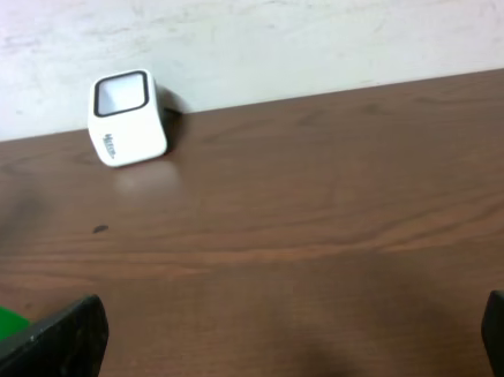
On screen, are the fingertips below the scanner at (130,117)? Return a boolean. True.
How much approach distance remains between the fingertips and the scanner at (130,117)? Close to 0.384 metres.
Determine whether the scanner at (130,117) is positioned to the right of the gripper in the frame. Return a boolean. False
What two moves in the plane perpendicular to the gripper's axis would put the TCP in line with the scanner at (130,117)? The gripper should go 0.199 metres to the left and 0.035 metres down.
